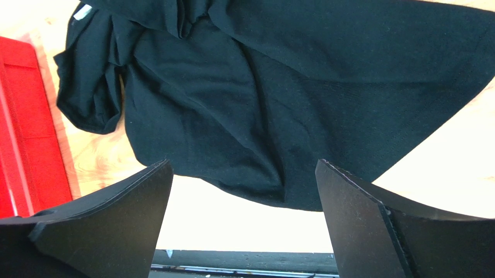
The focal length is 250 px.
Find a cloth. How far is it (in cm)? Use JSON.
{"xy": [273, 85], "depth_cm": 30.2}
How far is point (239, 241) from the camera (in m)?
0.348
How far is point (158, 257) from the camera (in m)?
0.434
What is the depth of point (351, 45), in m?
0.261
